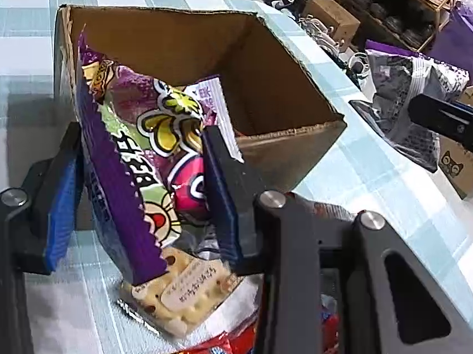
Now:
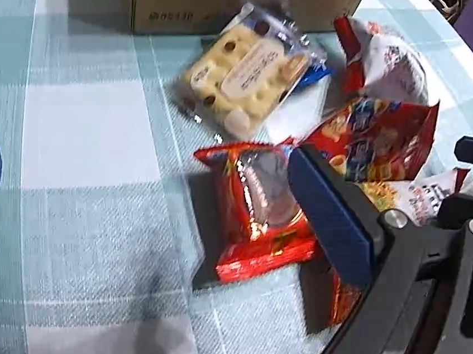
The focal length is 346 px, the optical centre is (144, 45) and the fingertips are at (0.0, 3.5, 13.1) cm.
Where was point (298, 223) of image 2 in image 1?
out of view
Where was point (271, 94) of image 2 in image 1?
[208, 303]
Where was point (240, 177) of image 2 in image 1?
out of view
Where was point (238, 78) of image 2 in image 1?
[177, 291]
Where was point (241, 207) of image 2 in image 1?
out of view
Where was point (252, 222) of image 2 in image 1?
out of view
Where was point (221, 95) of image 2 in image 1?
[161, 305]
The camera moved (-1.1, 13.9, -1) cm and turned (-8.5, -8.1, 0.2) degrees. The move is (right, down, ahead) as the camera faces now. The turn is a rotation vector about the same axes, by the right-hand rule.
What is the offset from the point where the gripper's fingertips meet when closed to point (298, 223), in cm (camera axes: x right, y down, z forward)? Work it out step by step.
Match in image 1: out of view, so can't triangulate
Depth ≈ 17.2 cm
Right of the camera ≈ 9.3 cm
Down from the camera ≈ 10.7 cm
From the fingertips = (right, down, depth) - fingertips = (9.3, 10.7, 17.2) - (0.0, 3.5, 13.1) = (9.3, 7.2, 4.1) cm
Would the fingertips close on that exact spot? no
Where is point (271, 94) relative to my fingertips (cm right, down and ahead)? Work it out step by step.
Match in image 1: (208, 303)
Lens distortion: too large to triangulate
Depth ≈ 24.5 cm
Right of the camera ≈ 9.6 cm
Down from the camera ≈ 3.7 cm
From the fingertips = (right, down, depth) - fingertips = (9.6, 3.7, 24.5) - (0.0, 3.5, 13.1) = (9.6, 0.2, 11.4) cm
Would the fingertips close on that exact spot? no
